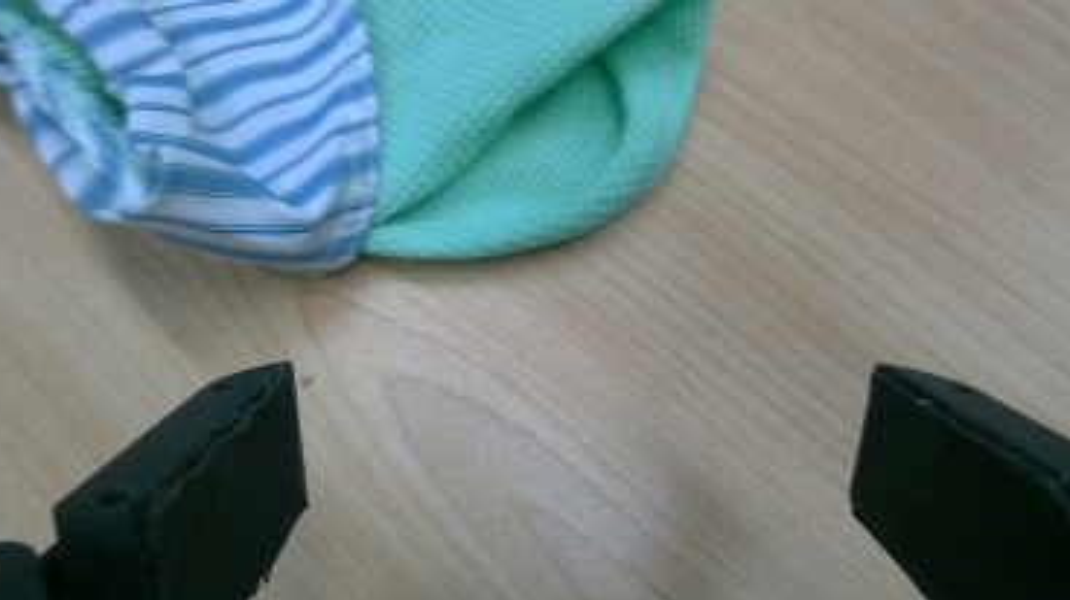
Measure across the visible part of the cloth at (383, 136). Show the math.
Actual size ~ 13.5 cm
Edge pixels: (30, 136), (677, 136)
Size in pixels = 677 - 30 = 647 px
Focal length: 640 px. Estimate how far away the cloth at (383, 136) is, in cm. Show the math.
Distance = focal length * actual size / size in pixels = 640 * 13.5 / 647 = 13.4 cm
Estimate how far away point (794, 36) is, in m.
0.18
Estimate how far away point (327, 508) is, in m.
0.12
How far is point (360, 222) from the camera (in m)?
0.13
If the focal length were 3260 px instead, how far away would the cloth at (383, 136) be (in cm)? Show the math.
Distance = focal length * actual size / size in pixels = 3260 * 13.5 / 647 = 68.0 cm
